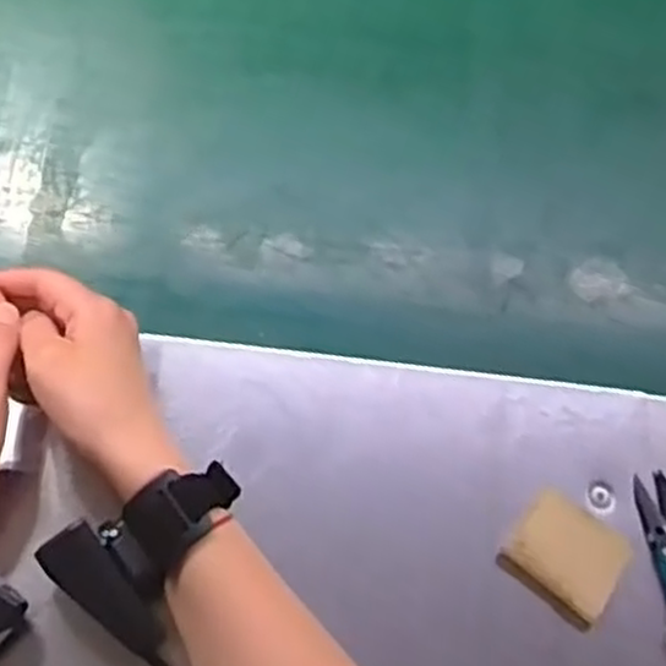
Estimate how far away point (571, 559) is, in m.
0.470
